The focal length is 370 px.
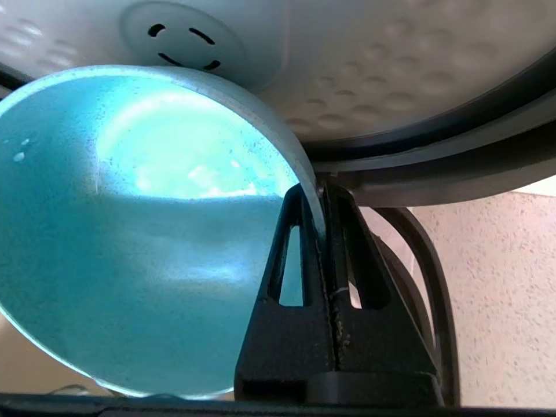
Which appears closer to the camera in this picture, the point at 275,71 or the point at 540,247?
the point at 275,71

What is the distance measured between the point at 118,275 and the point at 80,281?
0.048 ft

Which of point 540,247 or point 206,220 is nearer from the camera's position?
point 206,220

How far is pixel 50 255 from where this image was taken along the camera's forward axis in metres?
0.135

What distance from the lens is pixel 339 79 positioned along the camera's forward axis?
0.444ft

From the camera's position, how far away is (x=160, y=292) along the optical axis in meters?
0.157

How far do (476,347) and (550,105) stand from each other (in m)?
0.303

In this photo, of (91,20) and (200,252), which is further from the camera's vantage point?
(200,252)

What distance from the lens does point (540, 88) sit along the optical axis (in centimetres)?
11.8

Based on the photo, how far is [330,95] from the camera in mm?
145

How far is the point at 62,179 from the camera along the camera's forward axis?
137 mm

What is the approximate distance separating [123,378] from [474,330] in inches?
13.39

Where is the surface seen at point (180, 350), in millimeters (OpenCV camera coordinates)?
(-37, 55, 143)

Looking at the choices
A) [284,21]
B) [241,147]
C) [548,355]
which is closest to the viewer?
[284,21]

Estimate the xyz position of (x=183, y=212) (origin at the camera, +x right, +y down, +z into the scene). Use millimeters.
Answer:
(-41, 2, 161)

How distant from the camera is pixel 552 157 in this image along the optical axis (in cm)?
12.9

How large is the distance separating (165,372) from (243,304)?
0.039m

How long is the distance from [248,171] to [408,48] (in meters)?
0.073

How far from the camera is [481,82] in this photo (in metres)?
0.127

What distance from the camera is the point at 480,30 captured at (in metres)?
0.108

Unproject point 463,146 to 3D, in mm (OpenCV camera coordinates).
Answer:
(77, -26, 154)

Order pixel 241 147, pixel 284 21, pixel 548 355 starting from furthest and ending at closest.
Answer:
1. pixel 548 355
2. pixel 241 147
3. pixel 284 21

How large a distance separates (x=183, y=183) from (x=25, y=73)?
0.273 ft
